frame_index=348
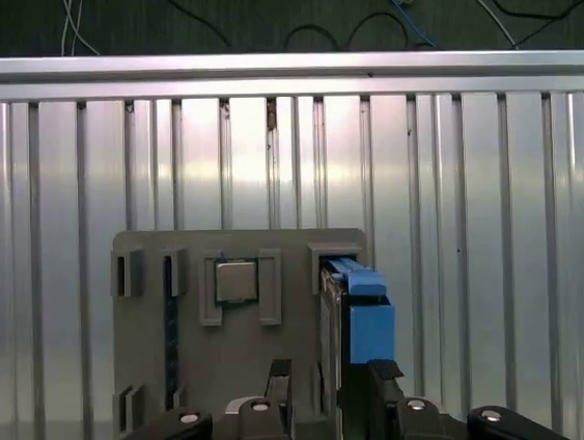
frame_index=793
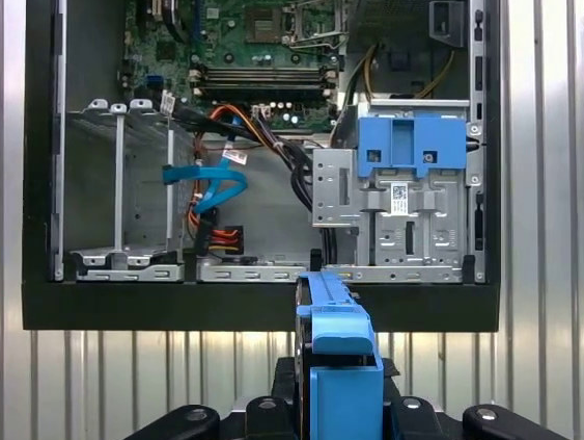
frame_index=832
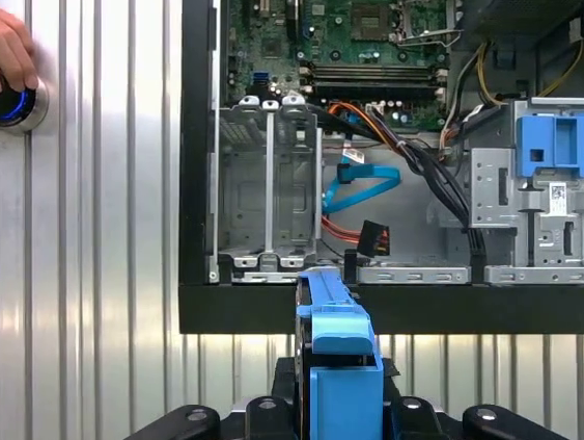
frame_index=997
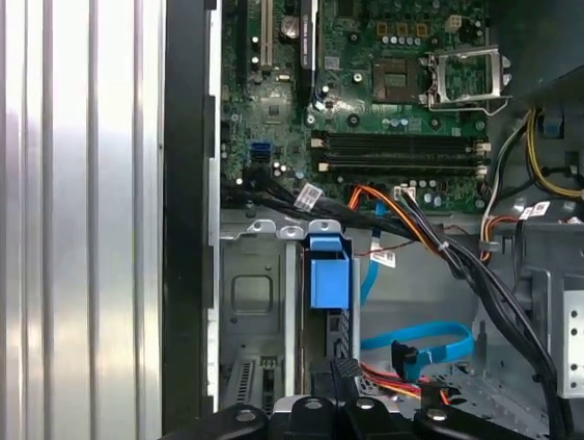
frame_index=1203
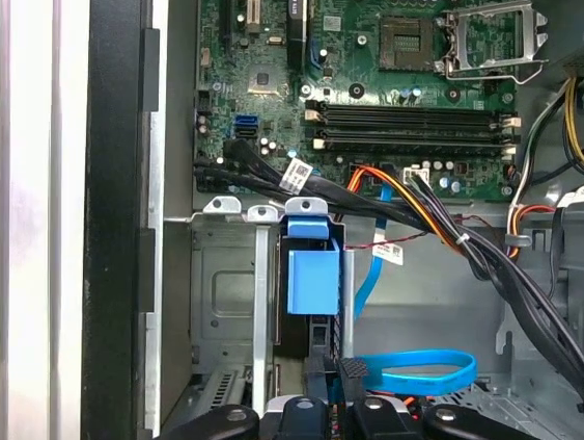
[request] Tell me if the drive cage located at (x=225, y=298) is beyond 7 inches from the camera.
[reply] Yes.
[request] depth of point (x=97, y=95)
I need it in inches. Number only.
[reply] 6.0
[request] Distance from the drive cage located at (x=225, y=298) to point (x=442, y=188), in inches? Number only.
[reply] 7.3
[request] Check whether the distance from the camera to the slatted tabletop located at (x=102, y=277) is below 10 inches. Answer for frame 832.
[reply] No.
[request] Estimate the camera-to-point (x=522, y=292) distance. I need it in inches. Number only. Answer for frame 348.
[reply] 13.7
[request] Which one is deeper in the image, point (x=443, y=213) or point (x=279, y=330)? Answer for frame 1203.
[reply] point (x=443, y=213)
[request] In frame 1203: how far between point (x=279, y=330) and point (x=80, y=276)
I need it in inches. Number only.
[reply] 8.8
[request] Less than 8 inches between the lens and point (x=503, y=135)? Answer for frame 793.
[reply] No.
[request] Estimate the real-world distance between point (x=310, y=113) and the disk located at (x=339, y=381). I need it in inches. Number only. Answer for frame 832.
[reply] 9.7
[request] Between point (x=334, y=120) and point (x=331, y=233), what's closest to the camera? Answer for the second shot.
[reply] point (x=331, y=233)
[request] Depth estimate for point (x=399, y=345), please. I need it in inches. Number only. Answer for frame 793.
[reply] 18.8
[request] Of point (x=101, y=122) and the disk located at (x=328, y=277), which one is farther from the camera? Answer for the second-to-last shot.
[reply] point (x=101, y=122)
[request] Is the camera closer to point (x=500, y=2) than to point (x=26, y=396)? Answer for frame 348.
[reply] No.
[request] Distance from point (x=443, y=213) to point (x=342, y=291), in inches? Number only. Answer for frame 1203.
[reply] 4.5
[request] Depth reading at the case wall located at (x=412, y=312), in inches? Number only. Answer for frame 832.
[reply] 11.7
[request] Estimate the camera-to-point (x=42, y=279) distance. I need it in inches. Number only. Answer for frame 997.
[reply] 14.7
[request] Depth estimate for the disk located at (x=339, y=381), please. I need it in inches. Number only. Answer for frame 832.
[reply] 4.5
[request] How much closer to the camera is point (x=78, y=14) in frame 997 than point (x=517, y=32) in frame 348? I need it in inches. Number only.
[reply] 32.6
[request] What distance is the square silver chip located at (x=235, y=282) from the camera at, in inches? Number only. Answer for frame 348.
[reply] 13.0
